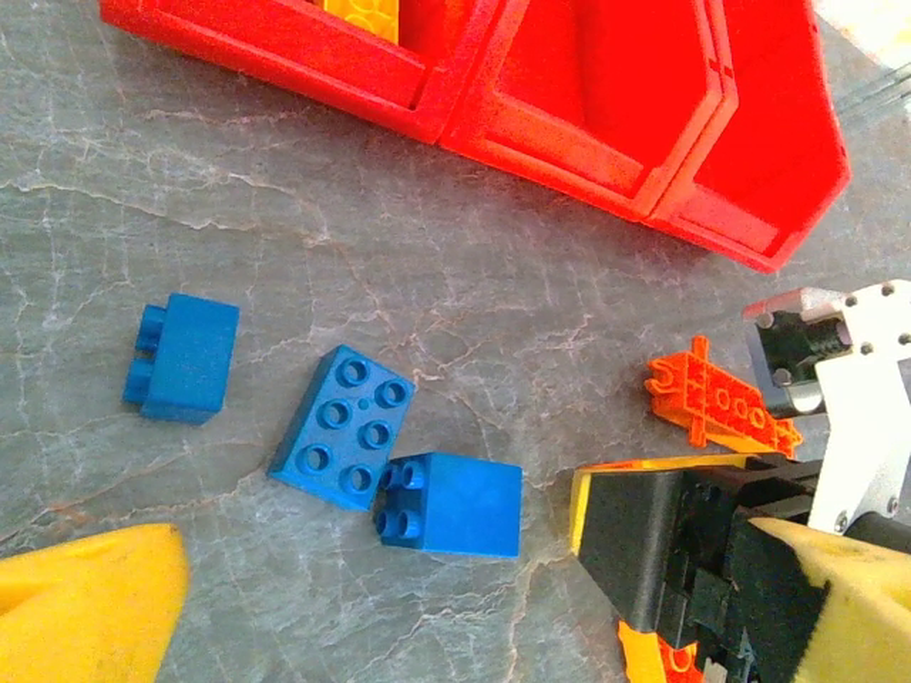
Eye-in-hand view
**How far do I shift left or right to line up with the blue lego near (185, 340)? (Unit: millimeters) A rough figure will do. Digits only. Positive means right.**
-75

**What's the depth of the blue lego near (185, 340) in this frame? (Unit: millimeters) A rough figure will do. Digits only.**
155

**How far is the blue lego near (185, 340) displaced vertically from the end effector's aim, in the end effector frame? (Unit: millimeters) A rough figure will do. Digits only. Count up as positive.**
+5

